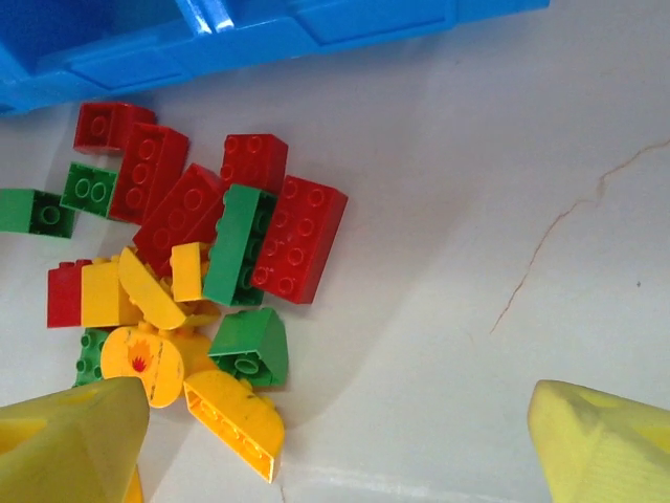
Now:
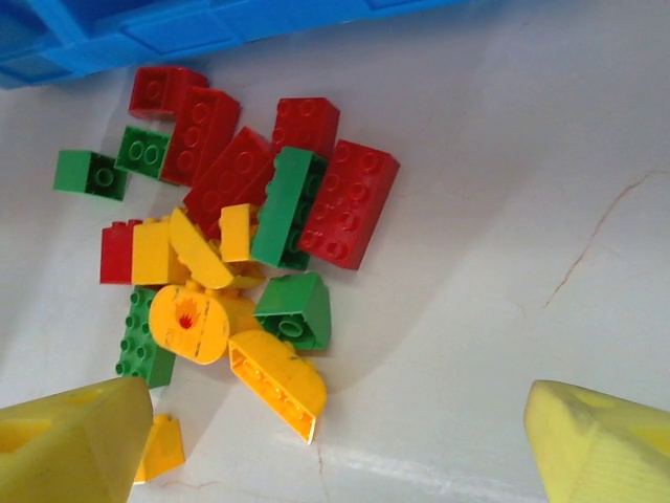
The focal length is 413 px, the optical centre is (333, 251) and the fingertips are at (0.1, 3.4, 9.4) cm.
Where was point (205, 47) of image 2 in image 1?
[153, 83]
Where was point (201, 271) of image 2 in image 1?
[153, 312]
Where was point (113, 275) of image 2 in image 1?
[61, 317]
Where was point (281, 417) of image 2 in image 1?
[241, 457]
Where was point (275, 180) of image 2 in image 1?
[225, 217]
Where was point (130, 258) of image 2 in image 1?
[79, 299]
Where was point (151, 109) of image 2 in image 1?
[97, 146]
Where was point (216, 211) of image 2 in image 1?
[167, 248]
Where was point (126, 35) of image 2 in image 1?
[70, 71]
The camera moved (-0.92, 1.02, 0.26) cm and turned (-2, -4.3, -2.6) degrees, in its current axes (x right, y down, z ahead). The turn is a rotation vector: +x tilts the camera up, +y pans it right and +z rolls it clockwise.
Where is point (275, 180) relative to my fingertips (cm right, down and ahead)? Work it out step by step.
In image 1: (225, 217)
Lens distortion: small
Corrected for the turn = (225, 217) rotated by (2, 4.3, 2.6) degrees = (259, 199)
Parallax in y = 199 − 180 = 19 px
Pixels from centre = 199 − 251 = -52 px
Depth = (focal length × move down − pixels from centre × move ahead) ÷ parallax = (413 × 1.02 − (-52) × 0.26) ÷ 19 = (421.26 − (-13.52)) ÷ 19 = 434.78 ÷ 19 = 22.9 cm
Right of the camera = (x − centre x) × depth ÷ focal length = (275 − 333) × 22.9 ÷ 413 = -3.2 cm
Down from the camera = (y − centre y) × depth ÷ focal length = (180 − 251) × 22.9 ÷ 413 = -3.9 cm
Offset = (right, down, depth) − fingertips = (-3.2, -3.9, 22.9) − (0.1, 3.4, 9.4) = (-3.3, -7.3, 13.5) cm
Would closing now pinch that exact spot? no
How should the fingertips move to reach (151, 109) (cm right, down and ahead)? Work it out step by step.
In image 1: (97, 146)
Lens distortion: small
Corrected for the turn = (97, 146) rotated by (2, 4.3, 2.6) degrees = (140, 125)
Parallax in y = 125 − 109 = 16 px
Pixels from centre = 125 − 251 = -126 px
Depth = (focal length × move down − pixels from centre × move ahead) ÷ parallax = (413 × 1.02 − (-126) × 0.26) ÷ 16 = (421.26 − (-32.76)) ÷ 16 = 454.02 ÷ 16 = 28.4 cm
Right of the camera ≈ -12.6 cm
Down from the camera ≈ -9.9 cm
Offset = (right, down, depth) − fingertips = (-12.6, -9.9, 28.4) − (0.1, 3.4, 9.4) = (-12.7, -13.3, 19.0) cm
Would closing now pinch that exact spot? no
